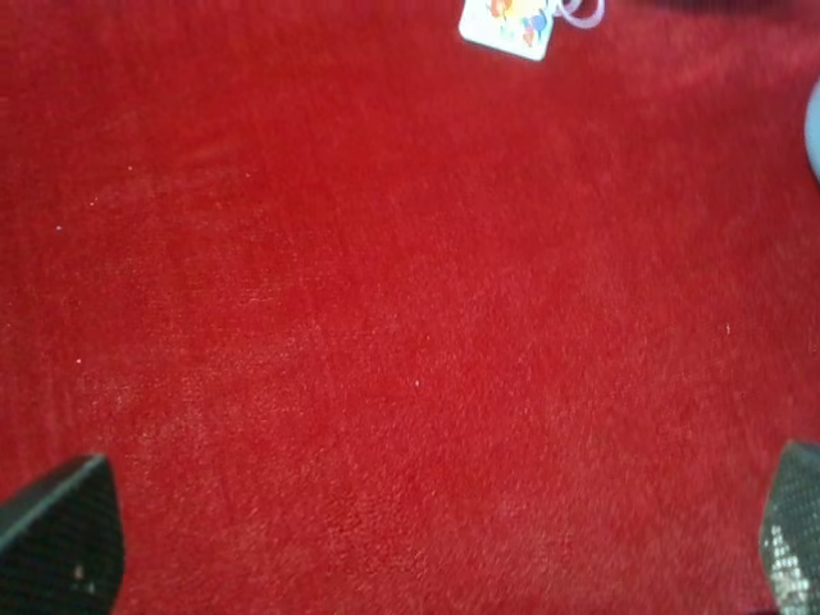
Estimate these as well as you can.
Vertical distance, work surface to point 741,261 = 0.0 cm
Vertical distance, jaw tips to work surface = 24.1 cm
